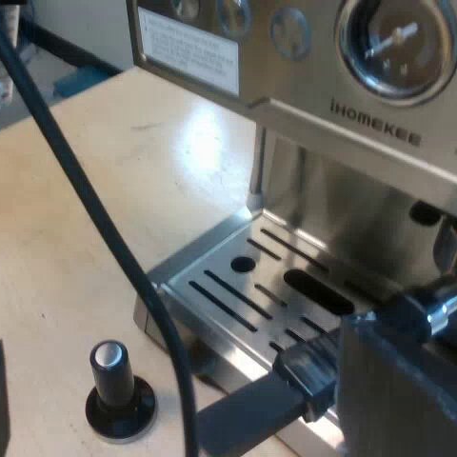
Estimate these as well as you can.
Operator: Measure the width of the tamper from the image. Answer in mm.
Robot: 44 mm
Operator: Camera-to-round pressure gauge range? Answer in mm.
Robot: 192 mm
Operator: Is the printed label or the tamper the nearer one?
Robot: the printed label
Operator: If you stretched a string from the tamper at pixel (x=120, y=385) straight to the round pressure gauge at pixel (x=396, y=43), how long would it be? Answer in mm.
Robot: 266 mm
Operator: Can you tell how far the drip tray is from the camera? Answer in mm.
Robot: 423 mm
